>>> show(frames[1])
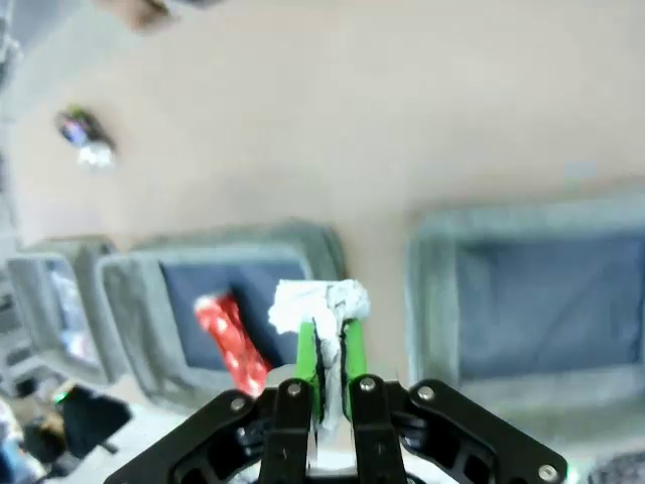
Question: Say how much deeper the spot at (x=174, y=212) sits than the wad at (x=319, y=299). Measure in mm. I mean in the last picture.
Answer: 289 mm.

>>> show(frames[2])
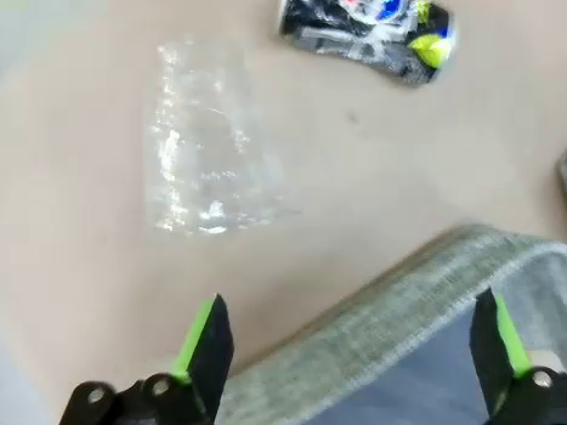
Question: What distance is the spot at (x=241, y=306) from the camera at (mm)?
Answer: 295 mm.

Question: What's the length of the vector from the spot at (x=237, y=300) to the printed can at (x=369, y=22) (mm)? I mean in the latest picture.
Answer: 200 mm.

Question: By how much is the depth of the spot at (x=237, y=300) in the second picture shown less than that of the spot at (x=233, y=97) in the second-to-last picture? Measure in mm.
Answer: 75 mm.

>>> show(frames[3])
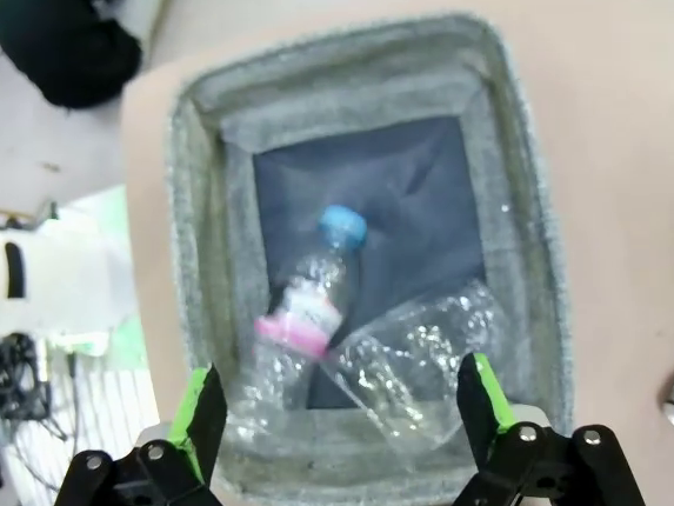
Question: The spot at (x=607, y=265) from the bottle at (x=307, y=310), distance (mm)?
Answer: 223 mm.

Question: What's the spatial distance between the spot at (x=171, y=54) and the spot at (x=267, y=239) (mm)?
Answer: 1389 mm.

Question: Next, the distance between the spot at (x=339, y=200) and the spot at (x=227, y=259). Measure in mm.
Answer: 96 mm.

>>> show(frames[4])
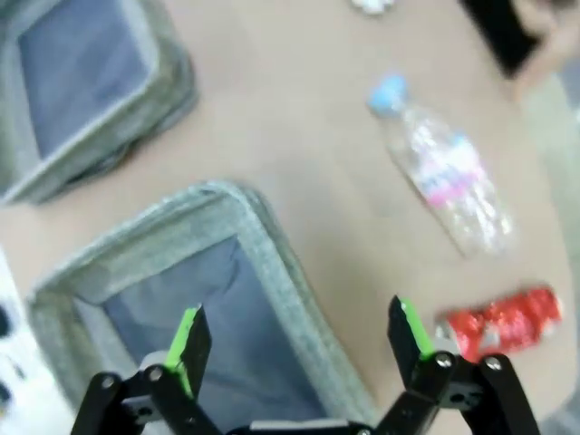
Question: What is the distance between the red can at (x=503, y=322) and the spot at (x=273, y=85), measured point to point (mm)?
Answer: 293 mm.

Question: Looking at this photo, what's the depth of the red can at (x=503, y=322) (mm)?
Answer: 240 mm.

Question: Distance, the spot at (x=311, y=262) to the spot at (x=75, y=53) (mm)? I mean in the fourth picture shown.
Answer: 337 mm.

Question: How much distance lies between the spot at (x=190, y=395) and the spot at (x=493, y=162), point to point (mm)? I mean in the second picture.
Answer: 280 mm.

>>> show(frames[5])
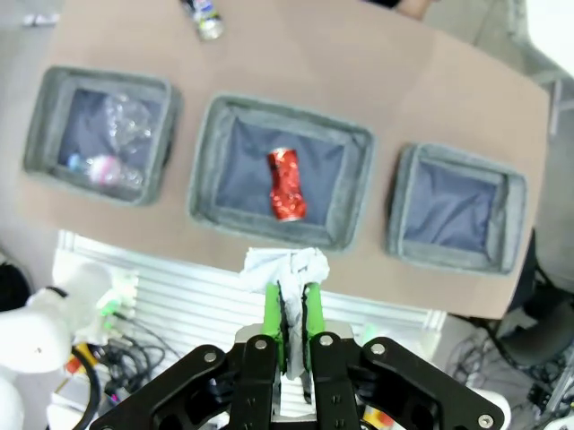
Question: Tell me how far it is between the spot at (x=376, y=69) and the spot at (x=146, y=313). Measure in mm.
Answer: 765 mm.

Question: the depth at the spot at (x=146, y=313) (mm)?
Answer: 752 mm.

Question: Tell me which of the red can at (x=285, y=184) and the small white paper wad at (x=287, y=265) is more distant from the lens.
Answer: The red can.

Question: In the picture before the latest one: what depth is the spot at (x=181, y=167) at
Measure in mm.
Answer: 282 mm.

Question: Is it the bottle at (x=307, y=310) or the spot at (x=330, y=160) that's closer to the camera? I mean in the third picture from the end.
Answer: The bottle at (x=307, y=310).

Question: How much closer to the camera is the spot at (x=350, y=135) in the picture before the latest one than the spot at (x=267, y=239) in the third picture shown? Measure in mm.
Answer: 51 mm.

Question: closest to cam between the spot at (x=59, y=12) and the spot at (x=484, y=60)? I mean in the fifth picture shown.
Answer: The spot at (x=484, y=60).

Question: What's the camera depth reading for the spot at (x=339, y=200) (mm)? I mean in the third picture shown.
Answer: 317 mm.

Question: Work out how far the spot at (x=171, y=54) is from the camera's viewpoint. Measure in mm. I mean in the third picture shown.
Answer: 1380 mm.

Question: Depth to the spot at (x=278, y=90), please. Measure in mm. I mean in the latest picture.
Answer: 572 mm.

